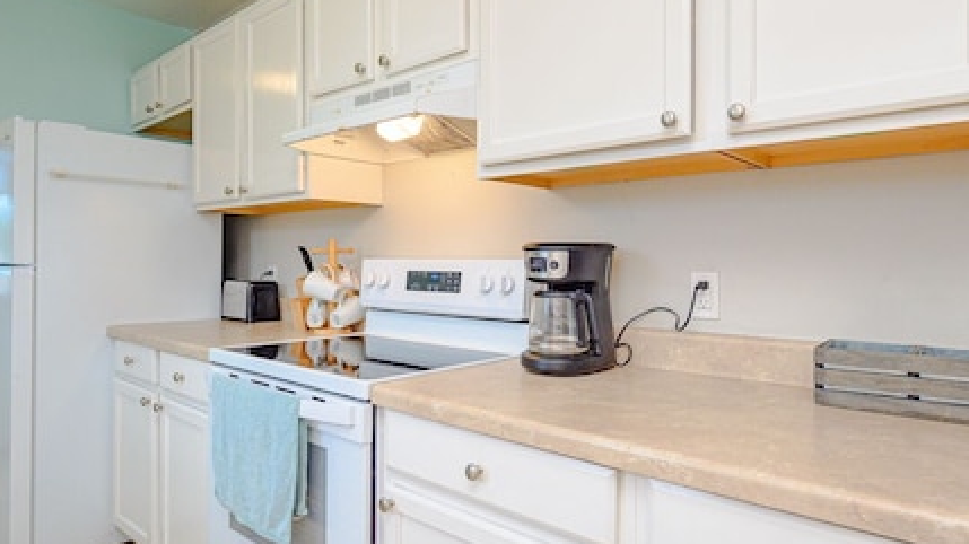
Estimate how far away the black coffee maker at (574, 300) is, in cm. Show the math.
Edge pixels: (568, 242), (568, 376)
Actual span ≈ 32.5 cm
Apparent span = 376 - 242 = 134 px
Focal length ≈ 610 px
Depth = focal length · actual span / apparent span = 610 · 32.5 / 134 = 147.9 cm
